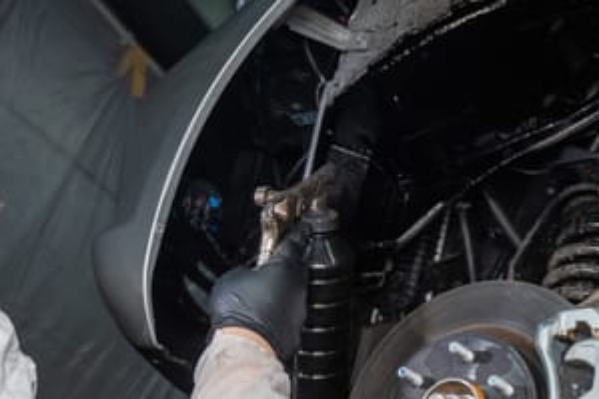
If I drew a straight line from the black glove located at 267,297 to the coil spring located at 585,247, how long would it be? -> Approximately 1.2 feet.
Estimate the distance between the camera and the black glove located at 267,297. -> Approximately 3.7 feet.
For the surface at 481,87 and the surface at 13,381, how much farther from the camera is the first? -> Approximately 0.7 feet.
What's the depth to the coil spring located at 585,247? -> Approximately 3.6 feet.
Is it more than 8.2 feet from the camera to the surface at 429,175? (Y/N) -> N.
